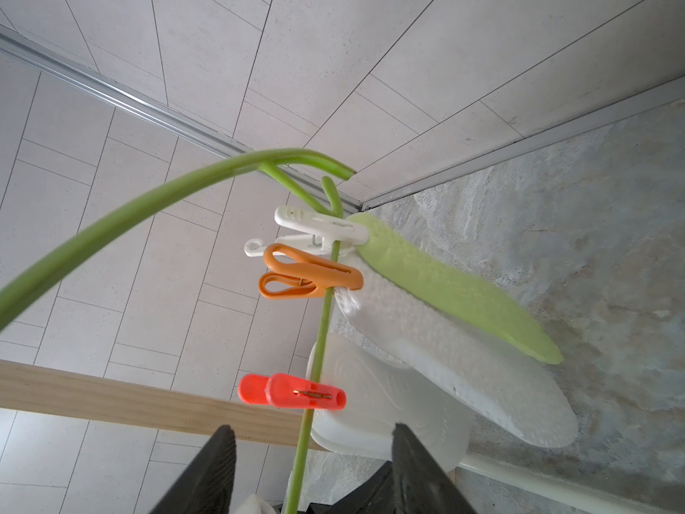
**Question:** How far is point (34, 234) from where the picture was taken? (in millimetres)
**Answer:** ~482 mm.

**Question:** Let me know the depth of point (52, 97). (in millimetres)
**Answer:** ~495 mm.

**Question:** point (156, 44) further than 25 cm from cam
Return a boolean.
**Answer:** True

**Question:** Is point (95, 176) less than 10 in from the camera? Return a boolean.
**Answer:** False

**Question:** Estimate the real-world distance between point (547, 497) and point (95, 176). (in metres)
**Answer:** ~0.793 m.

